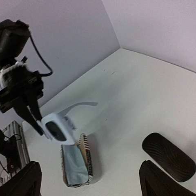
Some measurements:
> What lateral offset separates the light-blue cloth located at (72, 163) from the gripper's fingertips?
A) left: 5.4 cm
B) right: 5.4 cm
A
> Moving forward 26 cm along where it's aimed, does the hand stay short of the light-blue cloth located at (72, 163)?
A) Yes
B) No
B
